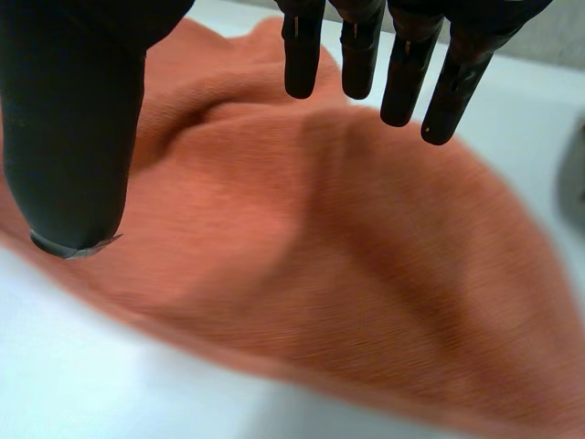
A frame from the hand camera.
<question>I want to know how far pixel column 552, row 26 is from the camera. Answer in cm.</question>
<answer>The camera sees pixel column 552, row 26 at a depth of 51.3cm.</answer>
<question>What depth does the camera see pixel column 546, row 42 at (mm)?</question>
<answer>Relative to the camera, pixel column 546, row 42 sits at a depth of 526mm.</answer>
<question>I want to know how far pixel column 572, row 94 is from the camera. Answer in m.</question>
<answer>From the viewpoint of this photo, pixel column 572, row 94 is 0.435m away.</answer>
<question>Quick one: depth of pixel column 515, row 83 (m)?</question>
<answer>Measured from the camera, pixel column 515, row 83 is 0.450m away.</answer>
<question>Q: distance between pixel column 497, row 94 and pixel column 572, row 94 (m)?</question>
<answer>Pixel column 572, row 94 lies at a distance from pixel column 497, row 94 of about 0.106m.</answer>
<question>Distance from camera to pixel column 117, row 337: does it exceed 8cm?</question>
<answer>Yes</answer>
